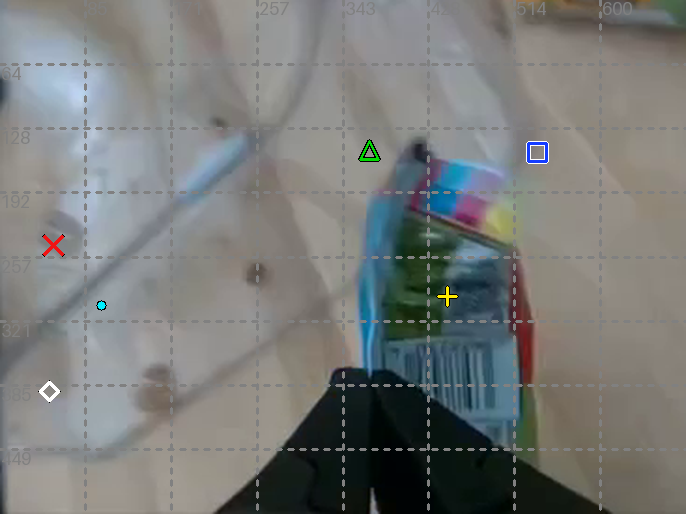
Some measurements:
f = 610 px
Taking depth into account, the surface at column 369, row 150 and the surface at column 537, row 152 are 2.8 inches apart.
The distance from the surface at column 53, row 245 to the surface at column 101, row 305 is 2.9 inches.
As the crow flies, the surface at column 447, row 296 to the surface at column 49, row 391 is 10.1 inches.
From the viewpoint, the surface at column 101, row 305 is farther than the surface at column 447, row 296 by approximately 7.3 inches.
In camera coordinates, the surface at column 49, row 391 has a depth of 11.9 inches.
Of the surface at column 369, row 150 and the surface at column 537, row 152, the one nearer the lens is the surface at column 537, row 152.
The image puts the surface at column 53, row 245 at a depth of 13.9 inches.
